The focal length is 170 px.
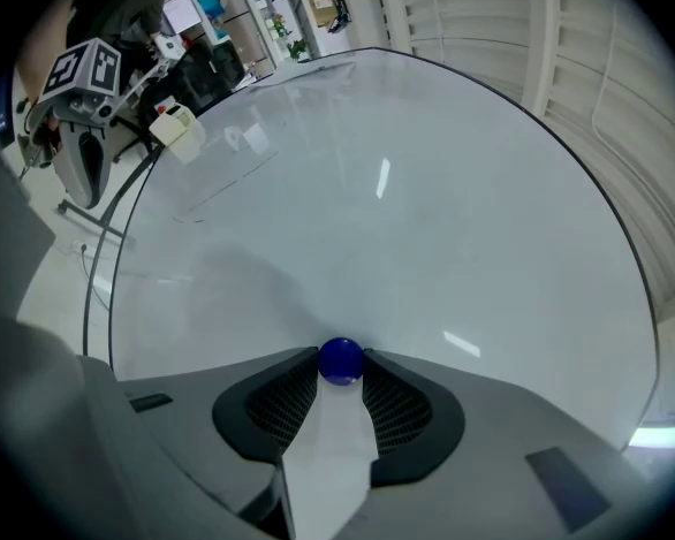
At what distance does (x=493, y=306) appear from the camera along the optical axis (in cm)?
10.1

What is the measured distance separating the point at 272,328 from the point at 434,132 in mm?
278

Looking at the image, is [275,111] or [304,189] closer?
[304,189]

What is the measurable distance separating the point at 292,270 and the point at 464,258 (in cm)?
13.9

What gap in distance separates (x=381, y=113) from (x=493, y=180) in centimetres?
17.6

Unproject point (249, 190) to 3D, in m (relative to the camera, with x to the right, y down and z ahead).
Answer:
(-0.107, -0.095, 0.185)

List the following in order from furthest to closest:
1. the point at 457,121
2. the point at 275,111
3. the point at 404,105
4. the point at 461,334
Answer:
1. the point at 275,111
2. the point at 404,105
3. the point at 457,121
4. the point at 461,334

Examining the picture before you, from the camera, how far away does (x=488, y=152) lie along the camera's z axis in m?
0.139

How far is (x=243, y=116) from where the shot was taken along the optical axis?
0.281 m

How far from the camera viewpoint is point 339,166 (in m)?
0.168

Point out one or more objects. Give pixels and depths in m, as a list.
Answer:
- small blue magnet (340, 360): 0.100 m

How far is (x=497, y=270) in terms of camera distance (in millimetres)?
108

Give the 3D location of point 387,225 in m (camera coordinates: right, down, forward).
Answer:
(0.041, -0.037, 0.137)

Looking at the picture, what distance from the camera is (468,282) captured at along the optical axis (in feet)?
0.364

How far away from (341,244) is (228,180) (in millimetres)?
198

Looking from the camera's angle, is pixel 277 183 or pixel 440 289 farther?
pixel 277 183

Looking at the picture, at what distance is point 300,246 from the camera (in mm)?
147

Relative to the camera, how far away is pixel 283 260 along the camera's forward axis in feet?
0.478
